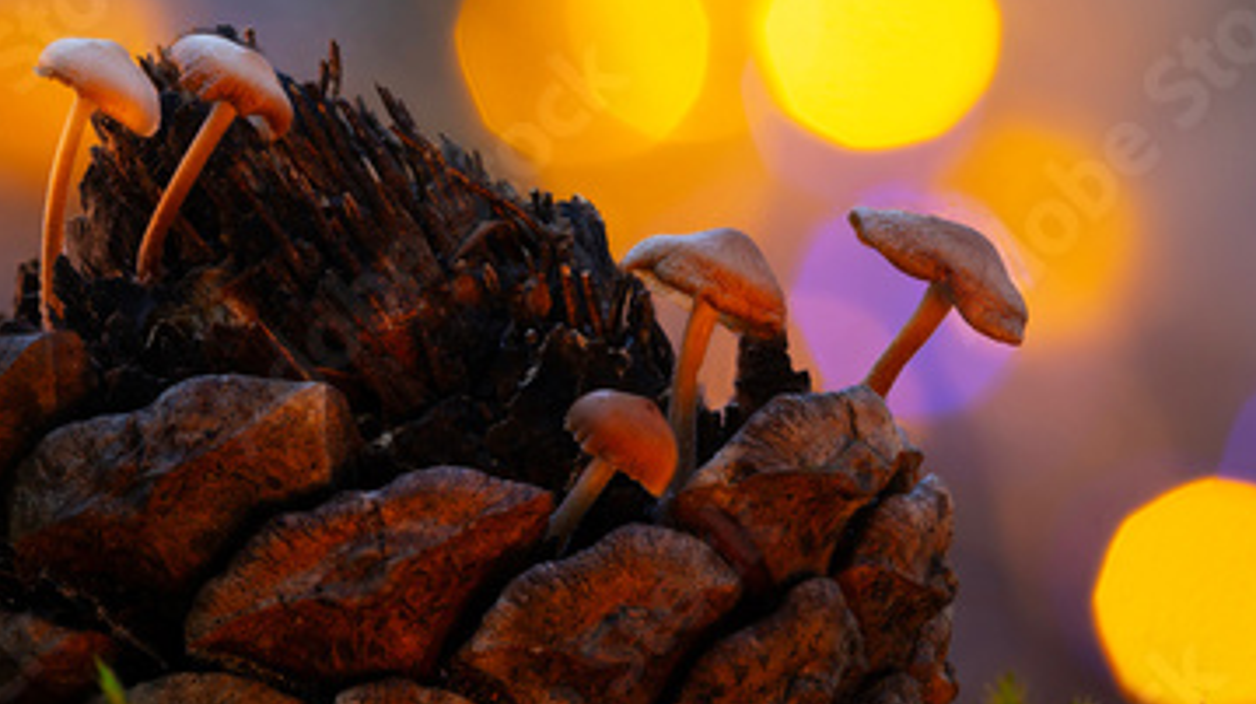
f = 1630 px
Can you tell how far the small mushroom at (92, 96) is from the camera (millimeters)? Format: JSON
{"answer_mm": 89}

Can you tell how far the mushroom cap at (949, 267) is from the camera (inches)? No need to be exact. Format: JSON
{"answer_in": 3}

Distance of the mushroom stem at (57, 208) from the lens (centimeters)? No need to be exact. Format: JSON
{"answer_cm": 9}

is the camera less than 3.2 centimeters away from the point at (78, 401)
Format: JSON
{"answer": false}

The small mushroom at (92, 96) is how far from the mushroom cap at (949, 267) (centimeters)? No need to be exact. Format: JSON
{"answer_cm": 5}

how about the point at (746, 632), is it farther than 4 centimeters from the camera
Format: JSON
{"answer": true}

